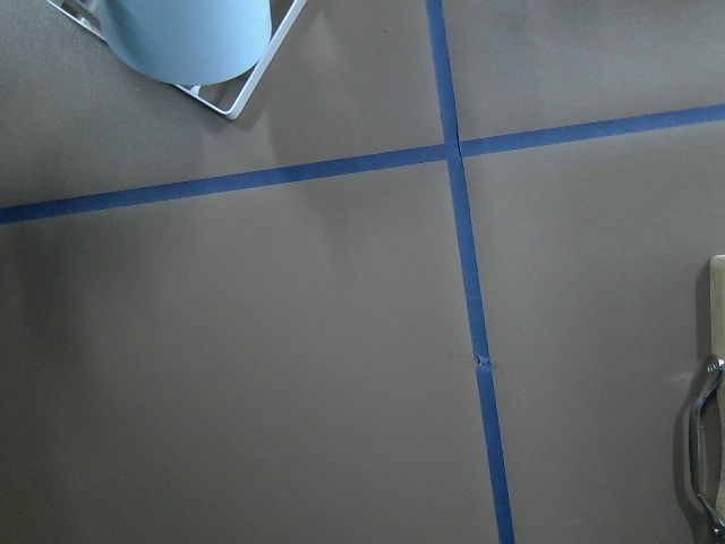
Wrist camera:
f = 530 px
1. Is point column 438, row 295 more than 70 cm from where the picture was taken? (yes/no)
no
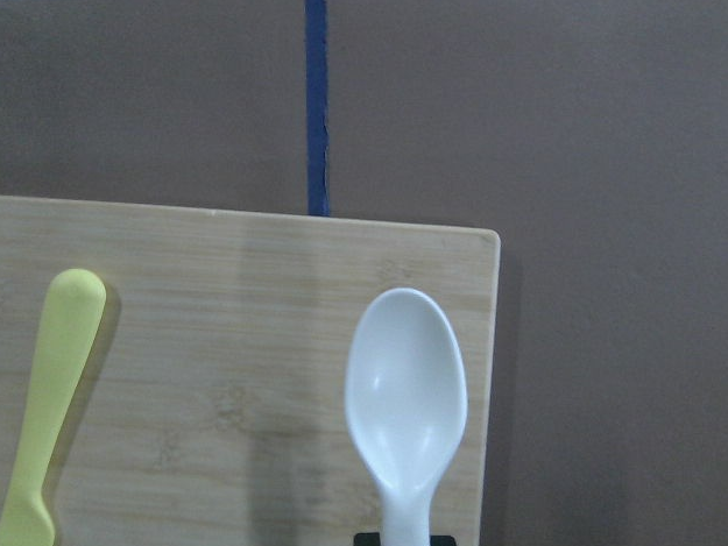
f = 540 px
2. Is point column 271, row 63 more than 59 cm from where the picture was taken? (yes/no)
no
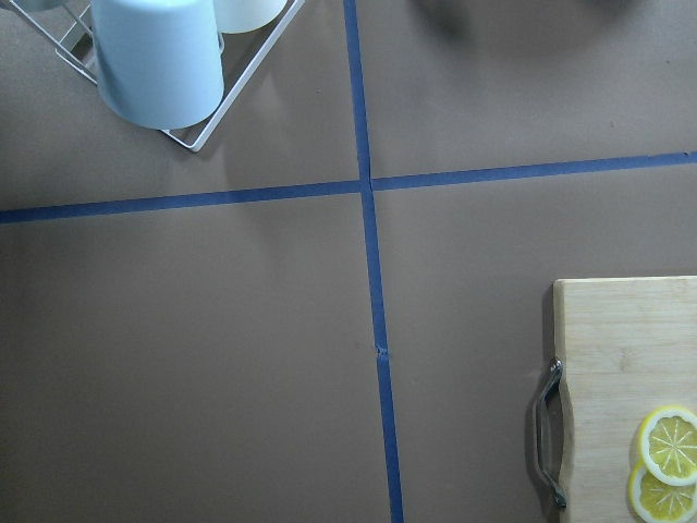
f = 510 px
3. Is point column 233, row 475 more than 70 cm from where the picture was taken? (yes/no)
no
